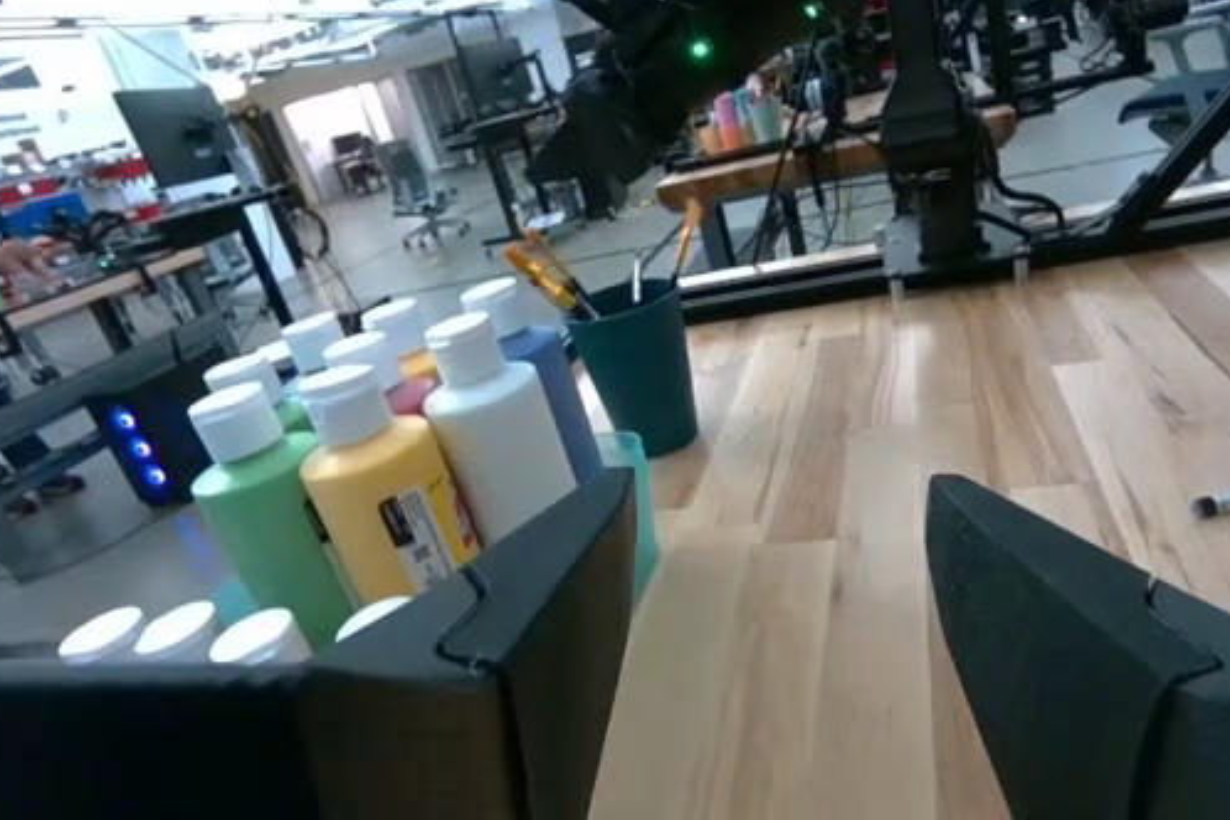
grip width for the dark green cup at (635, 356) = 5.7 cm.
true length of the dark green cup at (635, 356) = 11.3 cm.
